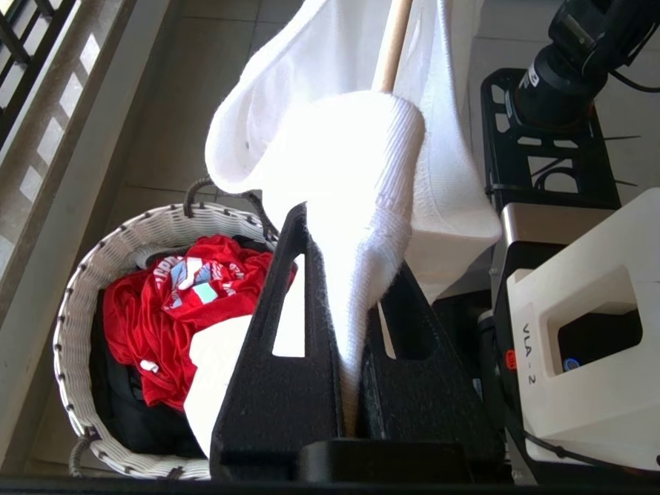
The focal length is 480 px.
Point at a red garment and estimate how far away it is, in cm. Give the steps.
Location: (197, 289)
Endpoints: (132, 365), (225, 236)
Span in pixels = sqrt((225 - 132)^2 + (365 - 236)^2) = 159 px
True span: about 21.7 cm
Depth = focal length * true span / span in pixels = 480 * 21.7 / 159 = 65.5 cm
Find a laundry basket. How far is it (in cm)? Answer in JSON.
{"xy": [174, 225], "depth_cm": 74.1}
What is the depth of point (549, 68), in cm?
55.5
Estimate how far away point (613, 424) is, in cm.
36.1
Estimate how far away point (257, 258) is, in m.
0.672
